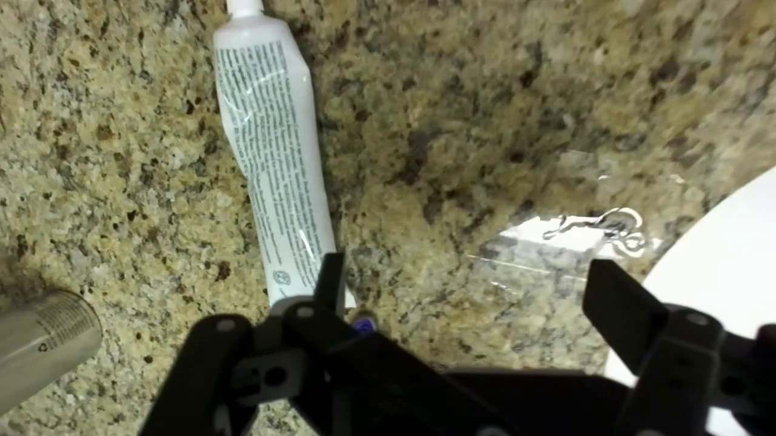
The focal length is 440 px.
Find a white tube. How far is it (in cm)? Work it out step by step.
Position in the image: (278, 157)
Edge pixels: (234, 155), (318, 142)
Size in the image = √((318 - 234)² + (155 - 142)²) = 85 px
Real size ≈ 4.4 cm
Depth = focal length · real size / size in the image = 440 · 4.4 / 85 = 22.8 cm
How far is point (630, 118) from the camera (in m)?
0.201
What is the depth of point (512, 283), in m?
0.231
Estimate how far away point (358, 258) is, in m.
0.248
